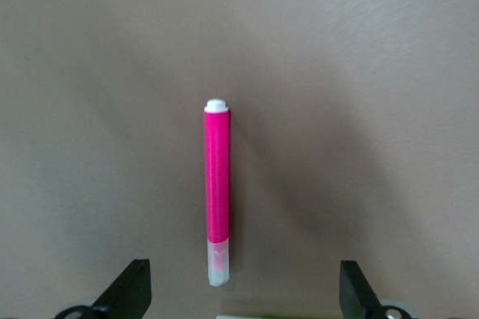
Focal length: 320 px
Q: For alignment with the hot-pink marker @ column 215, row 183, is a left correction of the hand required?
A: Yep
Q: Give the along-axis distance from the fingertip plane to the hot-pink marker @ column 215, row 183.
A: 53 millimeters
